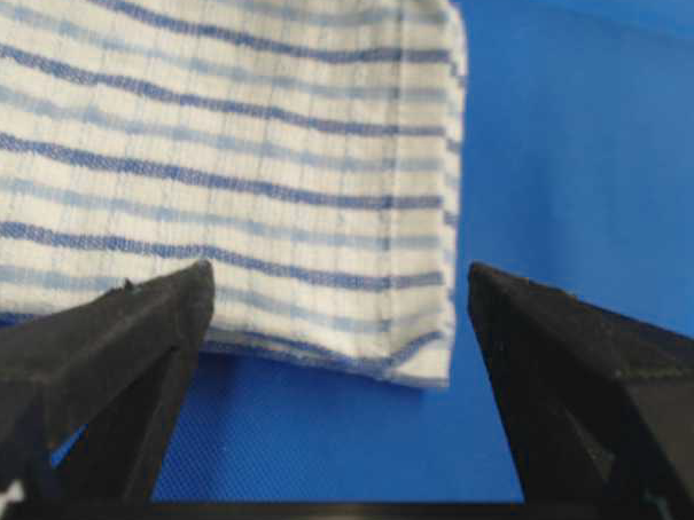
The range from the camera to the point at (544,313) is 0.12m.
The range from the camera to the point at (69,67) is 0.23m.
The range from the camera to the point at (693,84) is 0.29m.
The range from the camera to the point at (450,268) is 0.23m.
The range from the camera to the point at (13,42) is 0.22m.
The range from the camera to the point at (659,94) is 0.28m.
